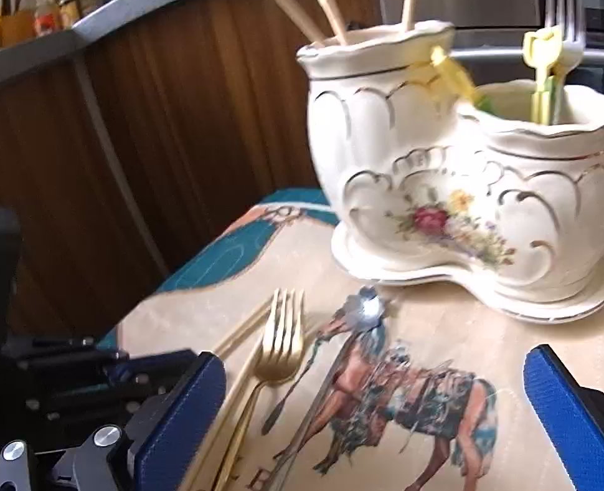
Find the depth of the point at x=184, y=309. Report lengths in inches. About 11.0 in
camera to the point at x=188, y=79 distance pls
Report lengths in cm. About 49.5 cm
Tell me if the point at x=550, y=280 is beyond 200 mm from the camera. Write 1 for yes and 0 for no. 0
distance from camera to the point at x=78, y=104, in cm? About 51.6 cm
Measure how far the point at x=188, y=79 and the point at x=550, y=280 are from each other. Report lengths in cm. About 51.0 cm
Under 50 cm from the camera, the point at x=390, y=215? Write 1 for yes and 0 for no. 1
